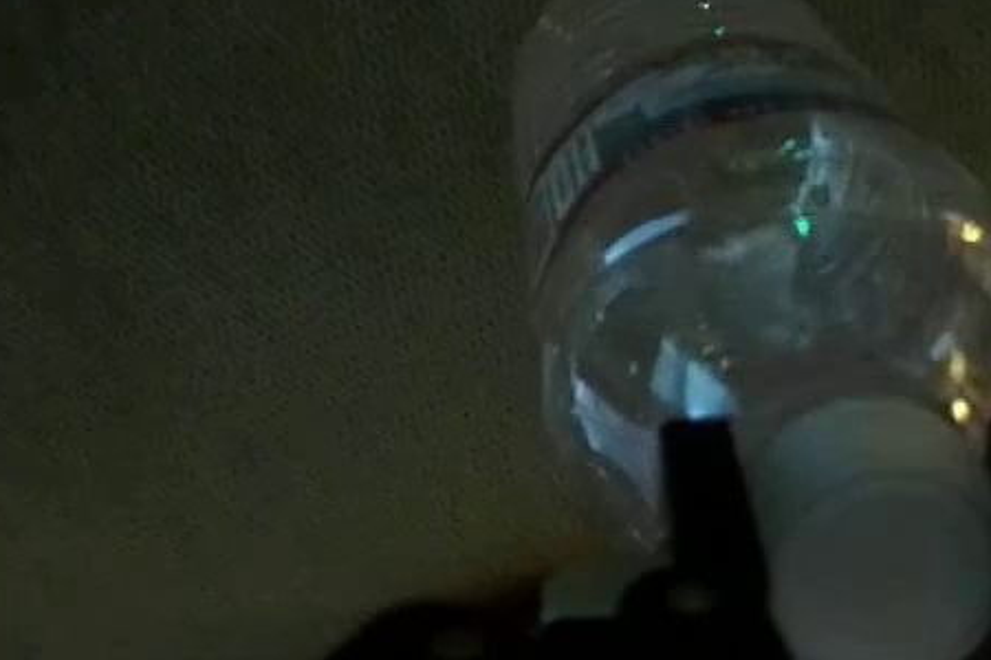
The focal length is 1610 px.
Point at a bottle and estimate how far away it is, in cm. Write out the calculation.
Pixel: (780, 278)
Edges: (588, 494), (942, 150)
Size in pixels = sqrt((942 - 588)^2 + (494 - 150)^2) = 494 px
Actual size: about 6.0 cm
Depth = focal length * actual size / size in pixels = 1610 * 6.0 / 494 = 19.6 cm
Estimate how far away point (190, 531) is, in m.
0.463
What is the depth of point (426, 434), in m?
0.454
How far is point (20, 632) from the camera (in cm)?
47.6
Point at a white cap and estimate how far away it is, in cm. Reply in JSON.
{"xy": [868, 487], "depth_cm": 15.4}
